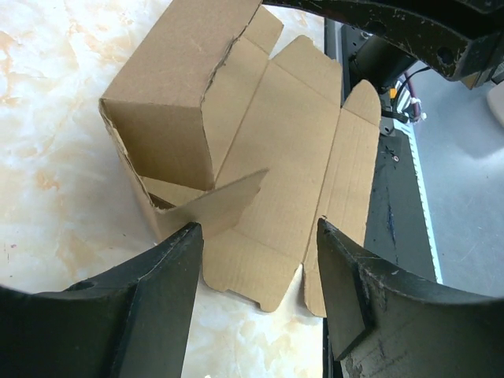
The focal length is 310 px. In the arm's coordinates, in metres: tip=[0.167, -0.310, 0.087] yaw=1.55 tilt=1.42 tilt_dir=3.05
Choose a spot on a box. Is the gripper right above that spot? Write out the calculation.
Box: at (194, 142)
Spot straight below the gripper: (210, 268)
Gap right in the picture ≈ -0.040 m
Gap up in the picture ≈ 0.019 m
Picture right, in the arm's axes = (cos(yaw), sin(yaw)) = (cos(1.55), sin(1.55)) = (0.021, 1.000)
Picture up, in the arm's axes = (-sin(yaw), cos(yaw)) = (-1.000, 0.021)
Move = gap right × picture right + gap up × picture up = -0.040 × (0.021, 1.000) + 0.019 × (-1.000, 0.021) = (-0.020, -0.040) m
Target = tip + move = (0.167, -0.310) + (-0.020, -0.040) = (0.147, -0.350) m
Length of the move = √((-0.020)² + (-0.040)²) = 0.045 m
Lined up (within 0.02 m)? 0.045 ≥ 0.02, so no
